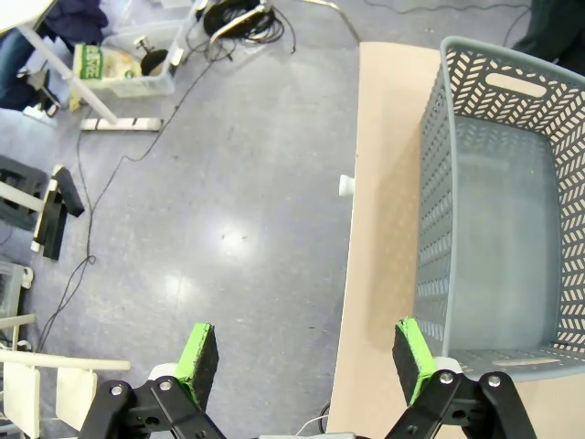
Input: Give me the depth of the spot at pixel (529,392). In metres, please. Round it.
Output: 0.29 metres.
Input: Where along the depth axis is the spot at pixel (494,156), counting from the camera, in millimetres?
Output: 355 millimetres.
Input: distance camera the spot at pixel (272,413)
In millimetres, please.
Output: 1085 millimetres.
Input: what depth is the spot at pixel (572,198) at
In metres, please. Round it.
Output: 0.30 metres.
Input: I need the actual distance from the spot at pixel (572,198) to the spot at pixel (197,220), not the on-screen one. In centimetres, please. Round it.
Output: 123 centimetres.
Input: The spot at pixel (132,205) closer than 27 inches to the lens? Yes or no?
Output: No.
